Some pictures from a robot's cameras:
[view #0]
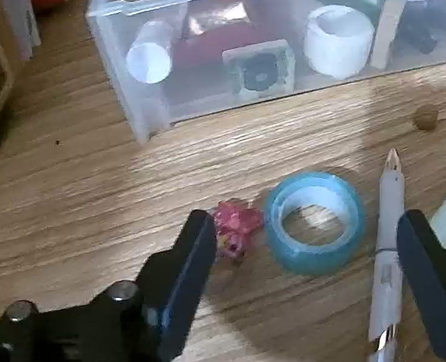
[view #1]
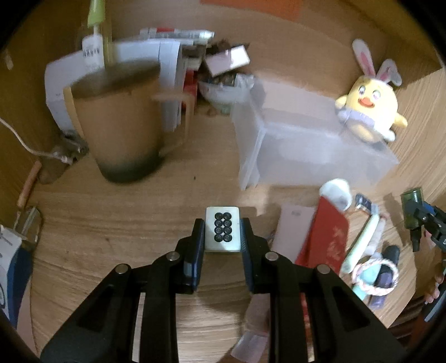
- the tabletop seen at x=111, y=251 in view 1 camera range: 12.2 cm
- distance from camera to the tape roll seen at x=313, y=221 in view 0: 15.6 cm
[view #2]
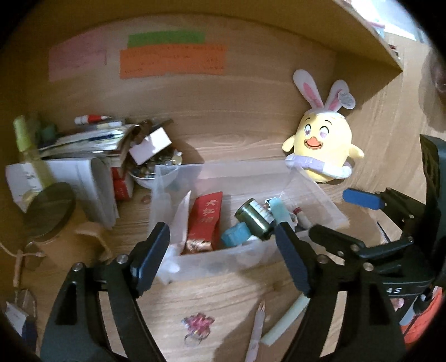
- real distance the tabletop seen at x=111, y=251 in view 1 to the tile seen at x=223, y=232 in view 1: 10.5 cm
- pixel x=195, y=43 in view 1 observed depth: 16.3 cm
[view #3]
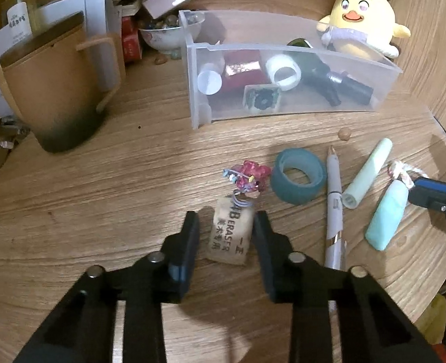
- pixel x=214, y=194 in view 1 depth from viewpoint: 17.8 cm
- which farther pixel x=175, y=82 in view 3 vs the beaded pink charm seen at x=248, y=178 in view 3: pixel x=175, y=82 in view 3
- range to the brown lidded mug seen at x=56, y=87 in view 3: 11.3 cm
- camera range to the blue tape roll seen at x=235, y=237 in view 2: 21.7 cm
